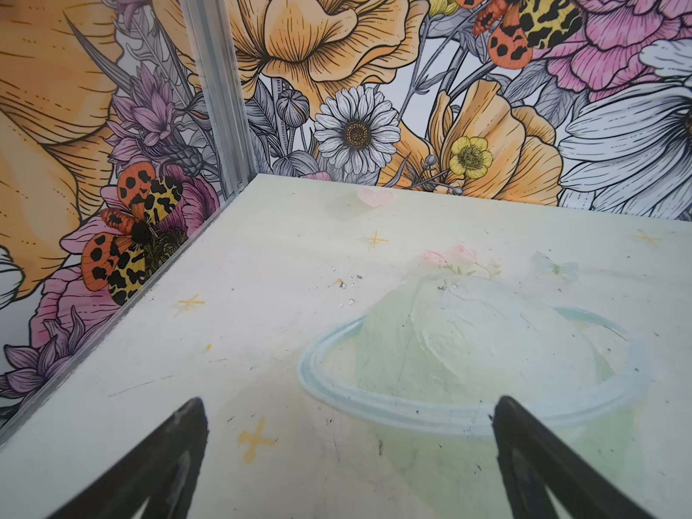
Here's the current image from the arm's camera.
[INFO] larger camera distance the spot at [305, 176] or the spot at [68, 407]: spot at [305, 176]
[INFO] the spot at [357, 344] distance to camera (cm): 24
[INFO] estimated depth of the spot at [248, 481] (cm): 17
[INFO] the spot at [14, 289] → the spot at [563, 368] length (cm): 43
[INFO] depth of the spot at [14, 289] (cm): 23
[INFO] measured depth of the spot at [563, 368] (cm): 22
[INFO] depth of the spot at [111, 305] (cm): 31
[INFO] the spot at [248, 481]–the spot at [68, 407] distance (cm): 14
